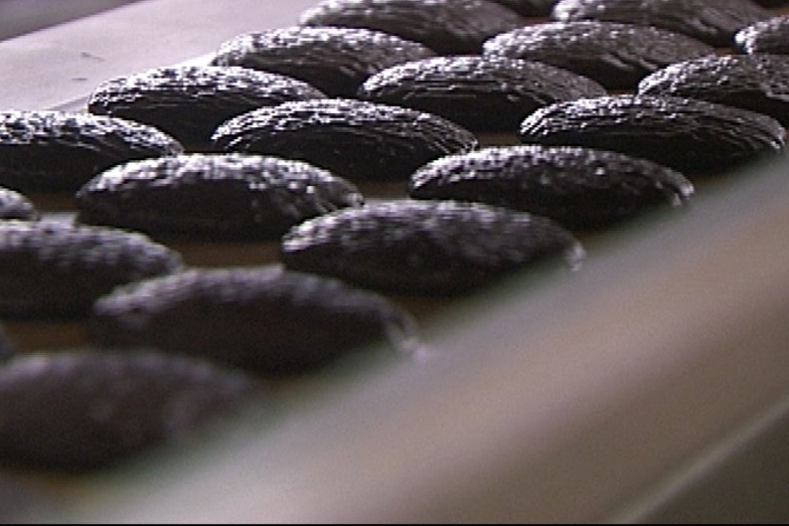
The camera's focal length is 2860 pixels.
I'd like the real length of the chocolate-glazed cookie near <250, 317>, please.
6.7 cm
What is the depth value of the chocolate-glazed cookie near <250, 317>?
58.7 cm
